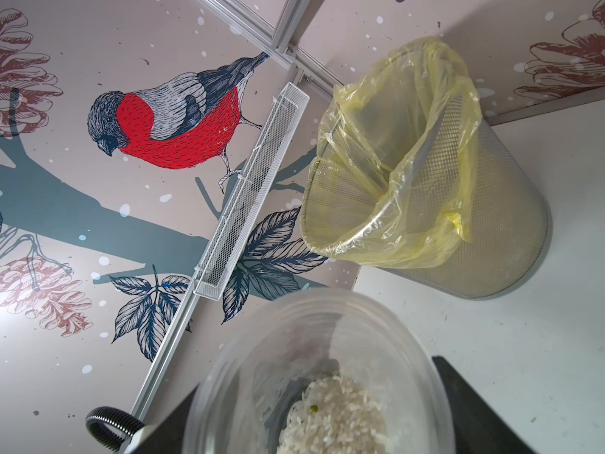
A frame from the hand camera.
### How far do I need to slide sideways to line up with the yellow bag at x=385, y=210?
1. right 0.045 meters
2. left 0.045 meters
1. right 0.045 meters

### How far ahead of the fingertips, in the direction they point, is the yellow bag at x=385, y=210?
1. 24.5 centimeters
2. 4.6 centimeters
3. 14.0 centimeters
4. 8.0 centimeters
3. 14.0 centimeters

